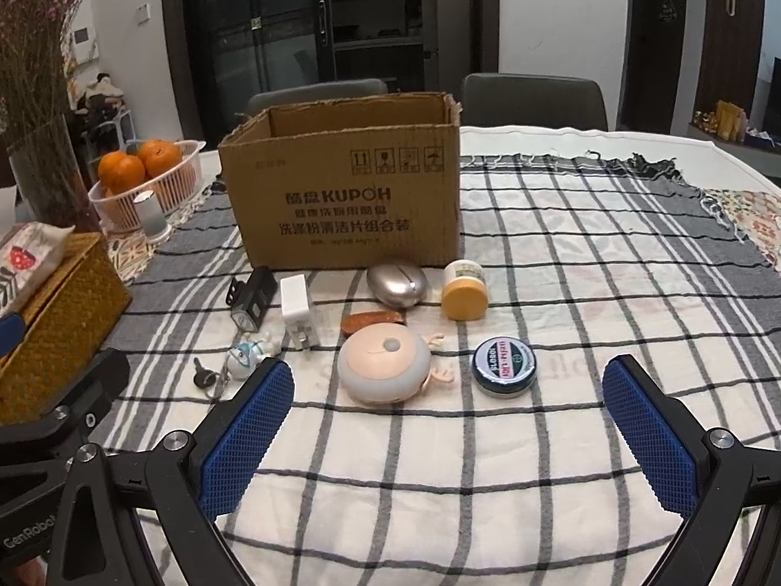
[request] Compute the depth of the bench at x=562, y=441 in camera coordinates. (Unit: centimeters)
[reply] 22.6 cm
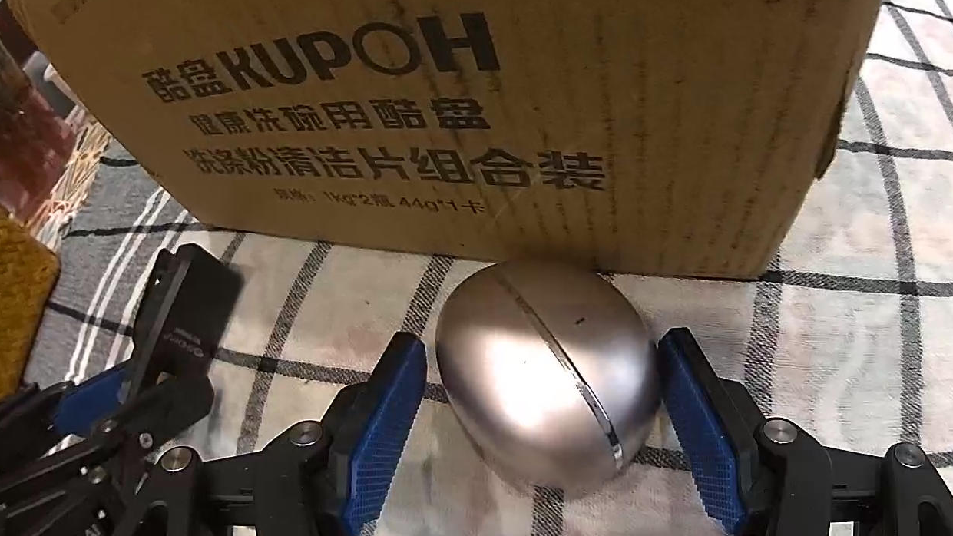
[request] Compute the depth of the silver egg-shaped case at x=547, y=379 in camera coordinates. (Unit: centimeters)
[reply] 9.8 cm
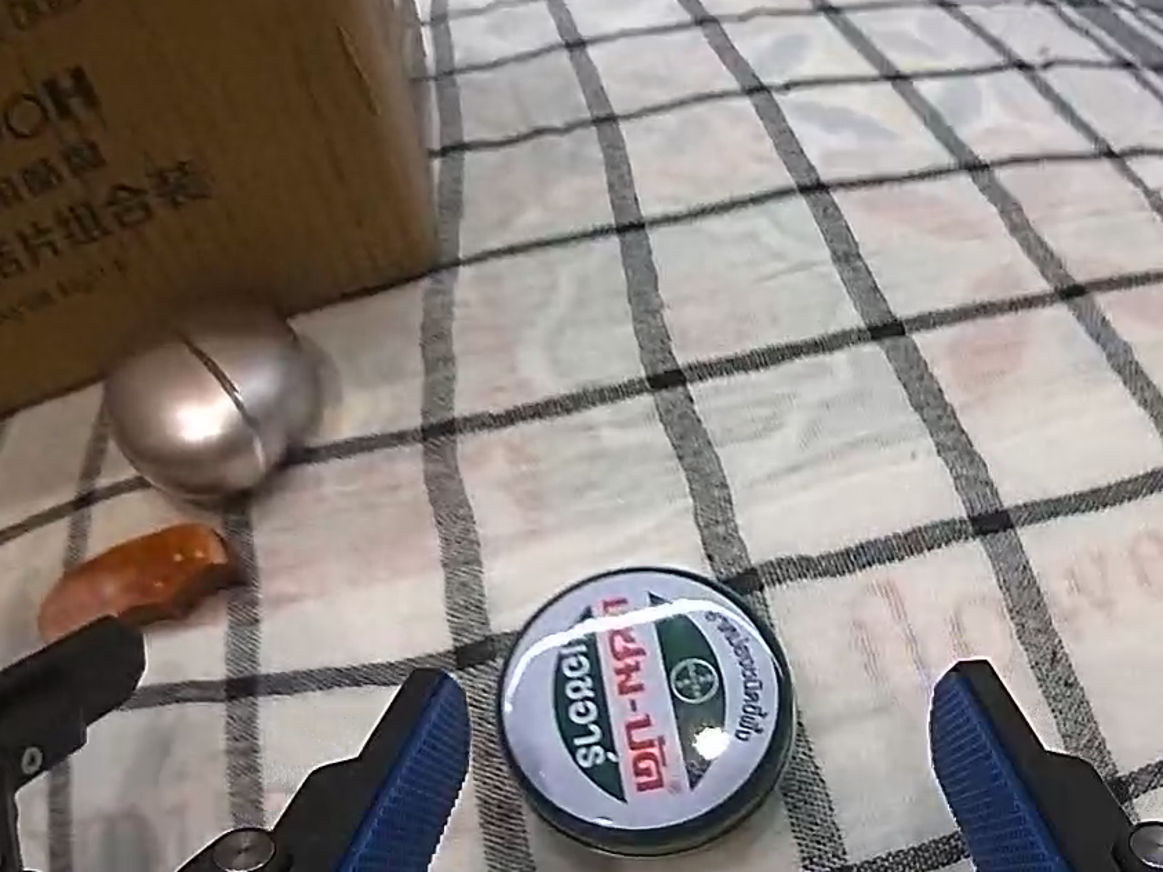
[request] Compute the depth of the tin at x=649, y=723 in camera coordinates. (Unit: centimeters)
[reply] 12.7 cm
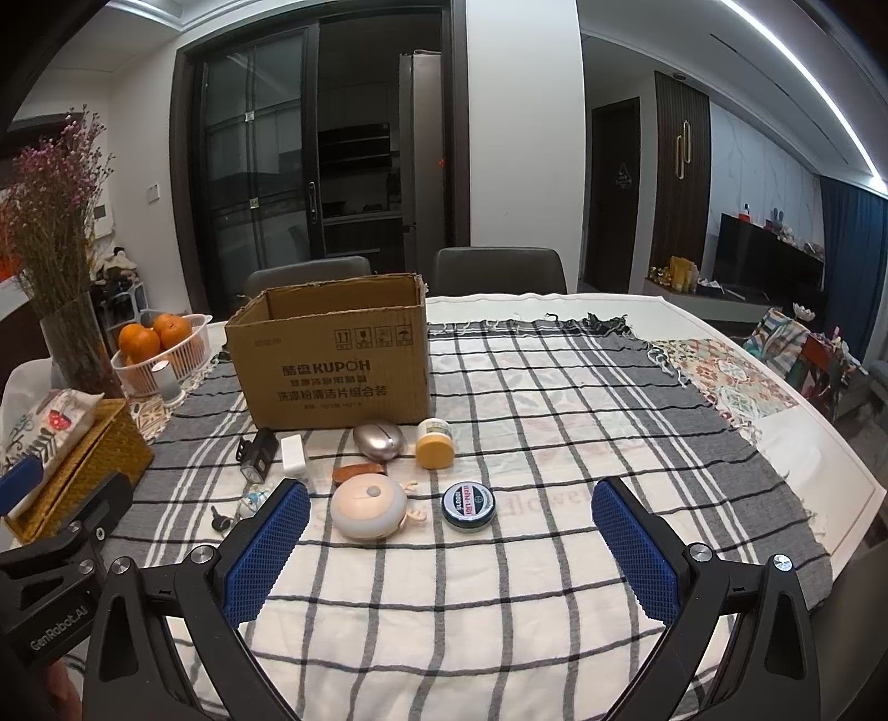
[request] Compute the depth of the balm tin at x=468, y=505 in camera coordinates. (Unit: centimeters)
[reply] 28.6 cm
